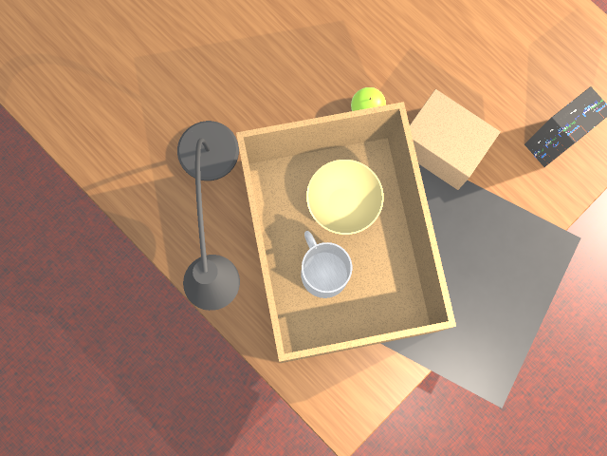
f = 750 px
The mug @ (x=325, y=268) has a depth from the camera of 1.42m.
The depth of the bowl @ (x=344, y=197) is 1.45m.
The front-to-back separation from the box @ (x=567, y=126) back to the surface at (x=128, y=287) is 0.72m.
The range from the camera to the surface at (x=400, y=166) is 1.40m.
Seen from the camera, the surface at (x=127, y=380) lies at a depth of 1.99m.
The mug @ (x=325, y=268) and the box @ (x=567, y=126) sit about 0.51m from each other.
